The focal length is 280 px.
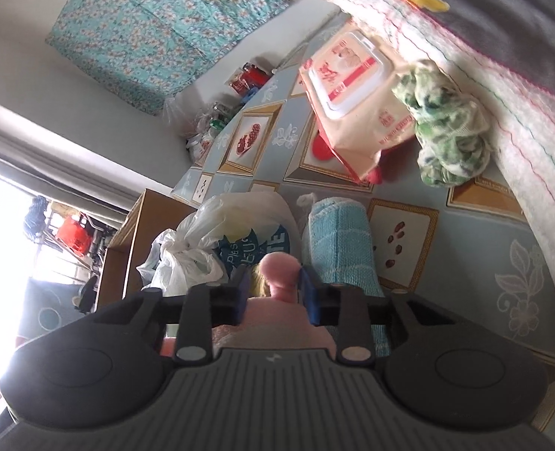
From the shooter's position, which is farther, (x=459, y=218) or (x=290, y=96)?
(x=290, y=96)

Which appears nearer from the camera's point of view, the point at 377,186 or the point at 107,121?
the point at 377,186

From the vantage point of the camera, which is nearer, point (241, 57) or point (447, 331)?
point (447, 331)

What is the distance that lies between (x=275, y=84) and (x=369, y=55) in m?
0.278

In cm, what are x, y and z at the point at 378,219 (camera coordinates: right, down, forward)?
(8.6, -0.4, 22.9)

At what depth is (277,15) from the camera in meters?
1.309

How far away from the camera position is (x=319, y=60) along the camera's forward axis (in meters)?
0.275

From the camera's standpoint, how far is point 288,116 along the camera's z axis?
39.3 cm

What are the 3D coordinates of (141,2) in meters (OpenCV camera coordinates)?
(-0.798, -1.285, 1.102)

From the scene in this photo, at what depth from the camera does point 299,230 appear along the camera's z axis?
293 mm

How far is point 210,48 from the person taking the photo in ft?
4.737

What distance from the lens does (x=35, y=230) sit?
1640 millimetres

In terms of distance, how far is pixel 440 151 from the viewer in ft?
0.454

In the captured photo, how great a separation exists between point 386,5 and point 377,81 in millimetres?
83

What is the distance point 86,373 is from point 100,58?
79.77 inches

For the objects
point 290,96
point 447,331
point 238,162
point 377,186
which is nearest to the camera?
point 447,331

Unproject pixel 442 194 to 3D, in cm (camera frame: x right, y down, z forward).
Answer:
(12.6, -2.2, 18.7)

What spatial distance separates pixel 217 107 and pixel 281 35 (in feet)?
2.096

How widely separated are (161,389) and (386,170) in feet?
0.781

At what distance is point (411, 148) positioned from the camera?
0.218 m

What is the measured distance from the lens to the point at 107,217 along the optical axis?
5.167 ft

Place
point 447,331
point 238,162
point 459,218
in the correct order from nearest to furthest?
1. point 447,331
2. point 459,218
3. point 238,162
